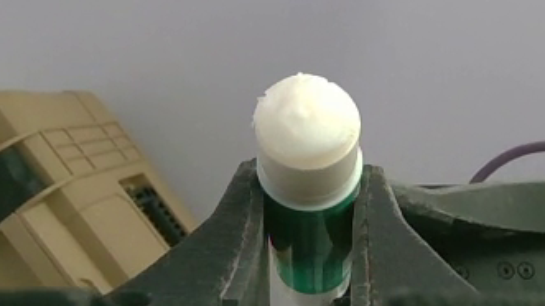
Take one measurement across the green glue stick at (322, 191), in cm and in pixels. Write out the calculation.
True span ≈ 1.7 cm
Opposite edges: (265, 194), (357, 190)
Span in the image = √((357 - 265)² + (194 - 190)²) = 92 px
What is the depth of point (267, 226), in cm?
10.3
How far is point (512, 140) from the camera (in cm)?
80.9
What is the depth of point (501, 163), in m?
0.794
